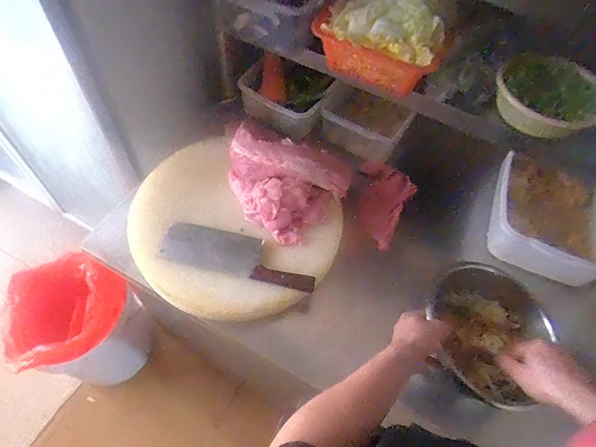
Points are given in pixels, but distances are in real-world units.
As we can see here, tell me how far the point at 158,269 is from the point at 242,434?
0.914 m

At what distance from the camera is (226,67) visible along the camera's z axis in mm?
903

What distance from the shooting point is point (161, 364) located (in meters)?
1.377

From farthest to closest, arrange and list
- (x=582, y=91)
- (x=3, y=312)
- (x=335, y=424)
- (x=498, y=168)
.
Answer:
1. (x=3, y=312)
2. (x=498, y=168)
3. (x=582, y=91)
4. (x=335, y=424)

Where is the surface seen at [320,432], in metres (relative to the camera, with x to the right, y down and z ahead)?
(0.024, 0.218, 0.413)

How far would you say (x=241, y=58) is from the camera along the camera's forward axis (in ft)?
2.878

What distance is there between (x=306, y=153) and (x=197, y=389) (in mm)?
1005

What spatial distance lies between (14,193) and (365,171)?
1636 millimetres

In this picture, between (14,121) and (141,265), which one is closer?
(141,265)

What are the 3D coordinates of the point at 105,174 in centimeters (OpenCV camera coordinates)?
(-52.8, -13.3, 108.3)

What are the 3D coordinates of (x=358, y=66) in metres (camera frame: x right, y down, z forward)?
(0.106, -0.274, 0.690)

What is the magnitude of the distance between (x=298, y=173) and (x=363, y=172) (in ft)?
0.580

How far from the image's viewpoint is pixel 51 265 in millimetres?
1136

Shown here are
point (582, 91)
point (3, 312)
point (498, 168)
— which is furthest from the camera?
point (3, 312)

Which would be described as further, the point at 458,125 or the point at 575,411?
the point at 458,125

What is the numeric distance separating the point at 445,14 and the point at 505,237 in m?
0.428

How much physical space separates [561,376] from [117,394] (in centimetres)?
132.8

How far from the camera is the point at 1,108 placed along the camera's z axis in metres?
1.059

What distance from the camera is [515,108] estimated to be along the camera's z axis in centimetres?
64.7

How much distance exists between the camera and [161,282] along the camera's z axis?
706 millimetres

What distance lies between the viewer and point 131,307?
1197 mm

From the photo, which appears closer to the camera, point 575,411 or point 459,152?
point 575,411

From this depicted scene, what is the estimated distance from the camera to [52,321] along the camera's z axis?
3.621 ft
